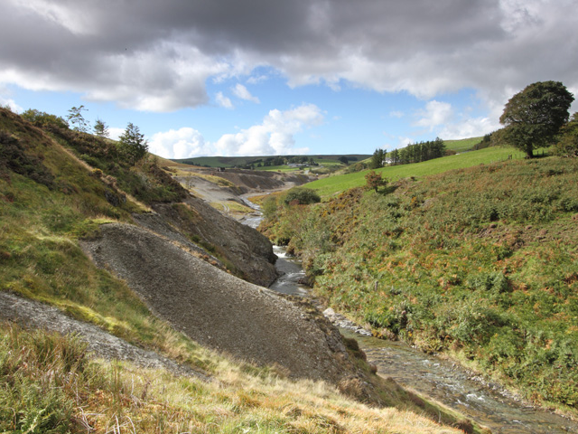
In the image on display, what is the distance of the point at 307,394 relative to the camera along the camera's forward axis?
1062 cm

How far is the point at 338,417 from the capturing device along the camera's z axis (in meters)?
7.61

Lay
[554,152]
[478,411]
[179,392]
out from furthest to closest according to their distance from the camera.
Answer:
[554,152] → [478,411] → [179,392]

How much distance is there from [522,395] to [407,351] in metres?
6.60

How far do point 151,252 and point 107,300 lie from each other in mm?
4948

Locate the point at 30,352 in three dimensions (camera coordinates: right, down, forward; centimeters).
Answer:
(-469, 246, 591)

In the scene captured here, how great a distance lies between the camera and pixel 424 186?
40239 millimetres

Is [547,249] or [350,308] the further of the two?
[350,308]

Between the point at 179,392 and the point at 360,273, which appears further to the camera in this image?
the point at 360,273

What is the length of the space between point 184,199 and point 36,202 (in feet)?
65.8

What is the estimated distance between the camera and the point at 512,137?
41866 mm

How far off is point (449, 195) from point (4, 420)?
121 ft

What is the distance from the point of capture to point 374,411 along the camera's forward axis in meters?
10.1

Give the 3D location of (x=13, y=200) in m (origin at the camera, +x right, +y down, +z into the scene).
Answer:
(-13.98, -0.84, 16.62)

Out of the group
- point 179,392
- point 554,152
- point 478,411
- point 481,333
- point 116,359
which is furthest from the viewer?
point 554,152

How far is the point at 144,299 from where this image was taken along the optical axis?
49.6ft

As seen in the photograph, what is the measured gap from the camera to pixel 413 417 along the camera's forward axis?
10769 millimetres

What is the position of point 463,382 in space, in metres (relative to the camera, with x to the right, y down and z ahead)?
(9.58, 9.08, 17.07)

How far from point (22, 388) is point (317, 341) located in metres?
12.9

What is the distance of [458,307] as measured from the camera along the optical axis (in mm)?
20691

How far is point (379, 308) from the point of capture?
24668mm

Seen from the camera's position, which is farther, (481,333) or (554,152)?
(554,152)

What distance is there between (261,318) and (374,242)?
20.3 metres
